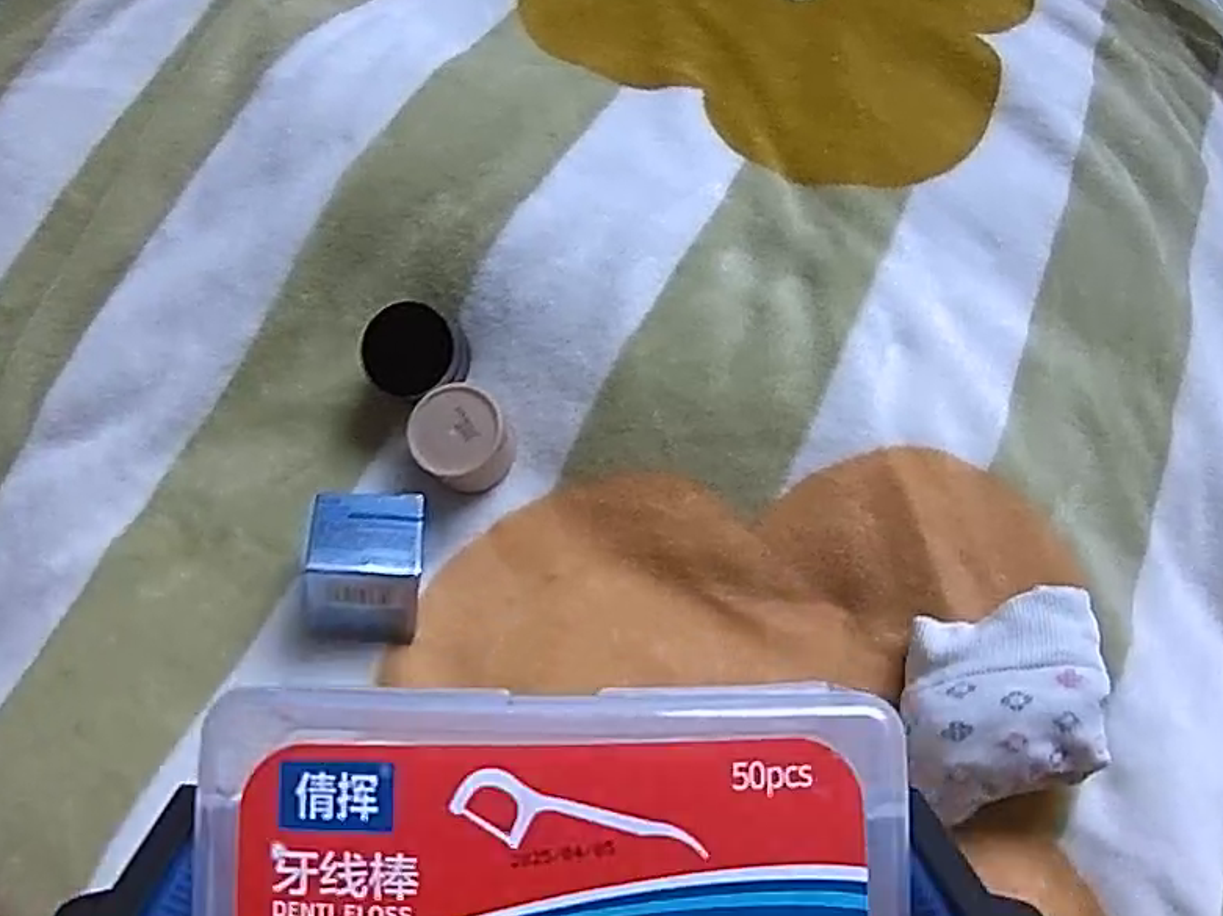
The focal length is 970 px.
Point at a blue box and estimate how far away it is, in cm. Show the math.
Location: (364, 540)
Edge pixels: (357, 637), (365, 495)
Size in the image = √((365 - 357)² + (637 - 495)²) = 142 px
Real size ≈ 4.7 cm
Depth = focal length × real size / size in the image = 970 × 4.7 / 142 = 32.1 cm
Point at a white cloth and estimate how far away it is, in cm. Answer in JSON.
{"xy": [1007, 697], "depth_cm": 25.7}
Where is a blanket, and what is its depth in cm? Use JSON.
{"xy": [885, 251], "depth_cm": 35.1}
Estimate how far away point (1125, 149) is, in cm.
36.3
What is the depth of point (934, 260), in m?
0.349
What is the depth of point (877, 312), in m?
0.339
